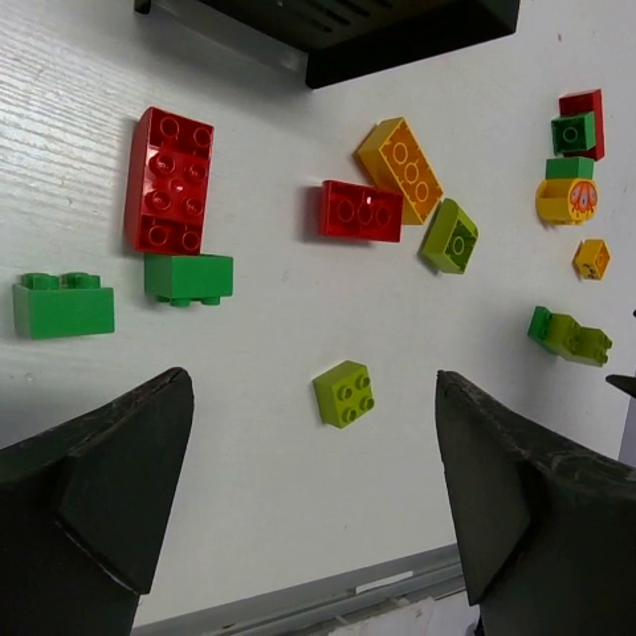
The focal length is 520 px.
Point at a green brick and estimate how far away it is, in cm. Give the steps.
Position in the image: (179, 281)
Edge pixels: (144, 279), (232, 281)
Span in the image = sqrt((232 - 144)^2 + (281 - 279)^2) = 88 px
Actual span: about 4.2 cm
Depth = focal length * actual span / span in the image = 520 * 4.2 / 88 = 24.8 cm
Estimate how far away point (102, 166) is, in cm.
23.4
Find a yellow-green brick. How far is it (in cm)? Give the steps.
Position in the image: (342, 390)
Edge pixels: (337, 365), (351, 422)
Span in the image = sqrt((351 - 337)^2 + (422 - 365)^2) = 59 px
Actual span: about 3.7 cm
Depth = focal length * actual span / span in the image = 520 * 3.7 / 59 = 32.6 cm
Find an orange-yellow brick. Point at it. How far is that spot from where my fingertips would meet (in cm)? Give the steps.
Where the fingertips would meet: pixel (312, 381), depth: about 14.9 cm
Orange-yellow brick: pixel (391, 158), depth: about 32.5 cm
Ahead = object depth - fingertip depth = 32.5 - 14.9 = 17.6 cm
Right of the fingertips: about 4.3 cm
Down from the fingertips: about -12.0 cm
Distance = sqrt(ahead^2 + right^2 + down^2) = sqrt(17.6^2 + 4.3^2 + (-12.0)^2) = 21.7 cm
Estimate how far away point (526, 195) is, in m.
0.48
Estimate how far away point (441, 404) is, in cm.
14.1
